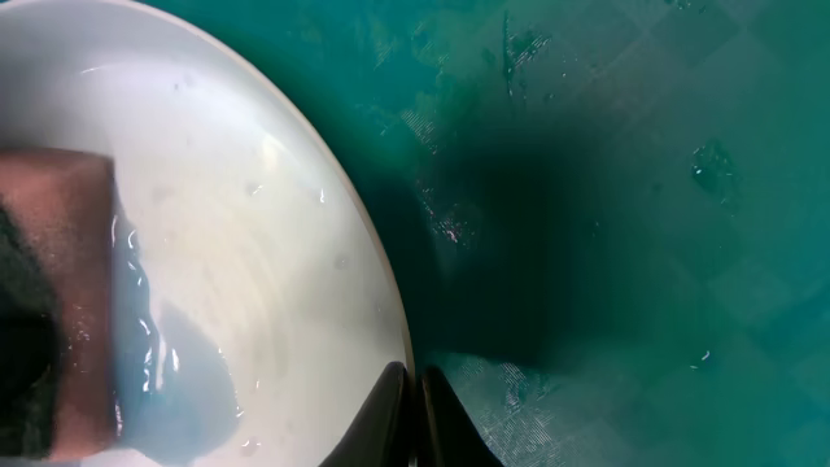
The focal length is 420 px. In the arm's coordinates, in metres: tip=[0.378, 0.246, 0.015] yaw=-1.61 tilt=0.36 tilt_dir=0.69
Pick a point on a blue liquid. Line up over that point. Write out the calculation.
Blue liquid: pixel (170, 378)
Where the gripper would land: (426, 354)
Offset right in the picture ≈ -0.081 m
Offset up in the picture ≈ -0.018 m
Picture right, in the arm's axes = (cos(yaw), sin(yaw)) = (cos(-1.61), sin(-1.61)) = (-0.039, -0.999)
Picture up, in the arm's axes = (-sin(yaw), cos(yaw)) = (0.999, -0.039)
Move = offset right * picture right + offset up * picture up = -0.081 * (-0.039, -0.999) + (-0.018) * (0.999, -0.039) = (-0.015, 0.082) m
Target = tip + move = (0.378, 0.246) + (-0.015, 0.082) = (0.363, 0.328) m
Distance to move = sqrt((-0.015)^2 + 0.082^2) = 0.083 m
Lined up to begin with (within 0.02 m)? 0.083 >= 0.02, so no
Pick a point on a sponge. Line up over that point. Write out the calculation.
Sponge: pixel (52, 299)
Where the gripper would land: (426, 354)
Offset right in the picture ≈ -0.112 m
Offset up in the picture ≈ 0.008 m
Picture right, in the arm's axes = (cos(yaw), sin(yaw)) = (cos(-1.61), sin(-1.61)) = (-0.039, -0.999)
Picture up, in the arm's axes = (-sin(yaw), cos(yaw)) = (0.999, -0.039)
Move = offset right * picture right + offset up * picture up = -0.112 * (-0.039, -0.999) + 0.008 * (0.999, -0.039) = (0.012, 0.112) m
Target = tip + move = (0.378, 0.246) + (0.012, 0.112) = (0.390, 0.358) m
Distance to move = sqrt(0.012^2 + 0.112^2) = 0.113 m
Lined up to begin with (within 0.02 m)? 0.113 >= 0.02, so no
